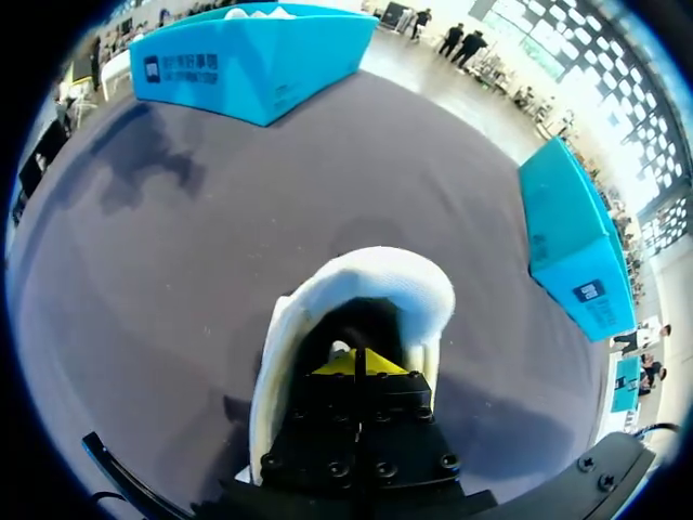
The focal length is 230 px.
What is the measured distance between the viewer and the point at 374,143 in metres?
0.258

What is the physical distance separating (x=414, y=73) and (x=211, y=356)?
417.2 centimetres

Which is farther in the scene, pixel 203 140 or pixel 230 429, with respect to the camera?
pixel 203 140

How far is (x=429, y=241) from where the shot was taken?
0.226 metres

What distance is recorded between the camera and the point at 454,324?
0.658 feet

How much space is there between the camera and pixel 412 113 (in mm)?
328

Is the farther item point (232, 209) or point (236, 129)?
point (236, 129)

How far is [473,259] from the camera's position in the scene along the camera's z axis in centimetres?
23.9

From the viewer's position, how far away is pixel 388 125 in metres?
0.287

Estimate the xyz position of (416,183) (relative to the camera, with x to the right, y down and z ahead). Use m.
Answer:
(0.064, -0.098, 0.253)

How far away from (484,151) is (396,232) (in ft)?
1.077

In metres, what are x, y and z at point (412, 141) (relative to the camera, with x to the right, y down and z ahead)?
(0.072, -0.179, 0.287)

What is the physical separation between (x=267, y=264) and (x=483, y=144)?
469 millimetres

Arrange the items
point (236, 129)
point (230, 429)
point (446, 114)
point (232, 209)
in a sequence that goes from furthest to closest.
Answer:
point (446, 114) → point (236, 129) → point (232, 209) → point (230, 429)

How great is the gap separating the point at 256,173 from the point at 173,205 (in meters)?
0.089

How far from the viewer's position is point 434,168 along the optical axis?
0.278 metres

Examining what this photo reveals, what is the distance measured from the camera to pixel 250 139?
20.5 cm

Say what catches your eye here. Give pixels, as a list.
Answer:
- shoe (363, 284)
